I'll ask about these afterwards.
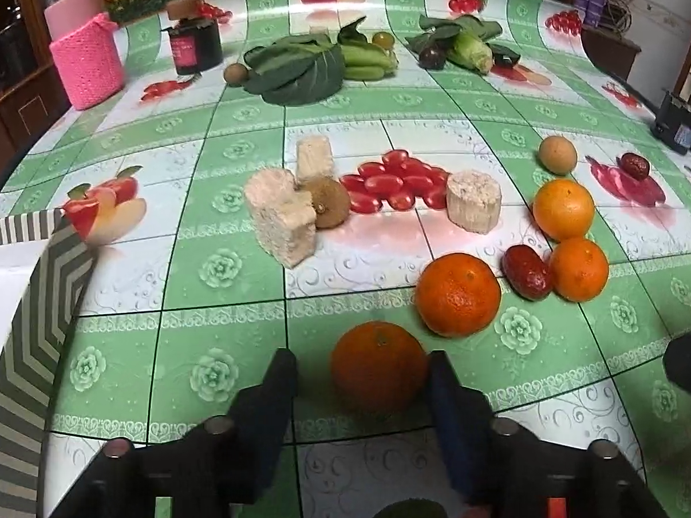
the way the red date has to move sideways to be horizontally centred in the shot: left.
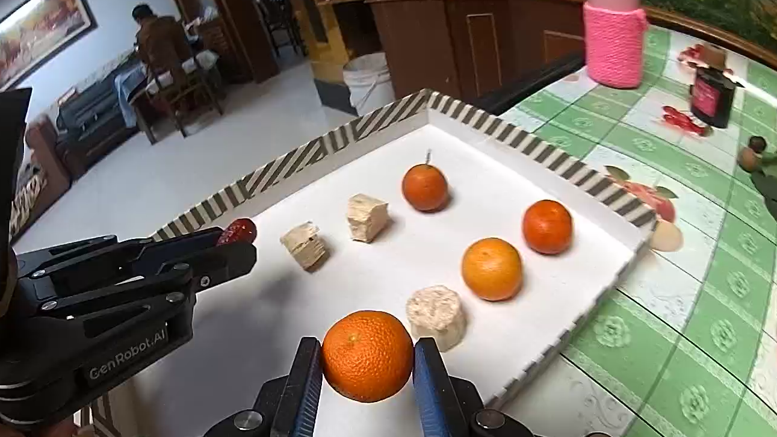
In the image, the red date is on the left.
